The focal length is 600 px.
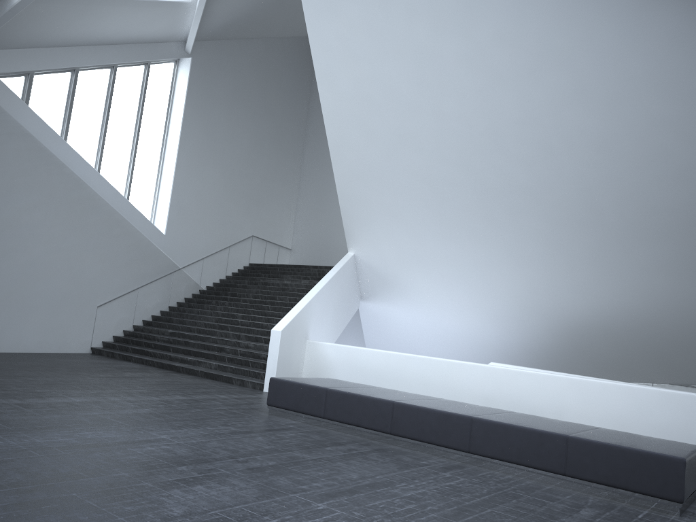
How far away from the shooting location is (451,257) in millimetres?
15052

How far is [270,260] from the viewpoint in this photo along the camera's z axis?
25213 mm

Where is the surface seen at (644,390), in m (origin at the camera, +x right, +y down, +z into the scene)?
(4.75, 2.07, 9.64)

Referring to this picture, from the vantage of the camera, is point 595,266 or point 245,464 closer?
point 245,464

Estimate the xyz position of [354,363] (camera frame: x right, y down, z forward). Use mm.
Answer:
(141, 2249, 13167)

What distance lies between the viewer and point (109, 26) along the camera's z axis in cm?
1521

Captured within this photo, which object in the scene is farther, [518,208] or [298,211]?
[298,211]

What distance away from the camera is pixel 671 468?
6008mm

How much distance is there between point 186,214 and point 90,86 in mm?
4945

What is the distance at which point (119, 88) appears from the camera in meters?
17.5

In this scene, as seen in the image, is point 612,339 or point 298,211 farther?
point 298,211

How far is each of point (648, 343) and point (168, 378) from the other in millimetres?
10098

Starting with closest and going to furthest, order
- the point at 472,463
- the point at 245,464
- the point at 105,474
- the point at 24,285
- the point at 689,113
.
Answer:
the point at 105,474 → the point at 245,464 → the point at 472,463 → the point at 689,113 → the point at 24,285

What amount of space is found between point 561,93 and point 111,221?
1228 cm

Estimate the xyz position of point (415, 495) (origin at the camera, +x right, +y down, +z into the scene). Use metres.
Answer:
(0.63, 2.17, 5.59)

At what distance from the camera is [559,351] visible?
14819 mm

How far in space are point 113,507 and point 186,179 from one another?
16.5m

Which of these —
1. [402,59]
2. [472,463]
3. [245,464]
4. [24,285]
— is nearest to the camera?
[245,464]

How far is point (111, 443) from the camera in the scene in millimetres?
6229

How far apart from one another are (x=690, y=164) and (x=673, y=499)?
5.61 meters

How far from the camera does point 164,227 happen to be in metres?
18.9

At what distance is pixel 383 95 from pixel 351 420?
724cm

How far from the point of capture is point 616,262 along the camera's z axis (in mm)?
11721
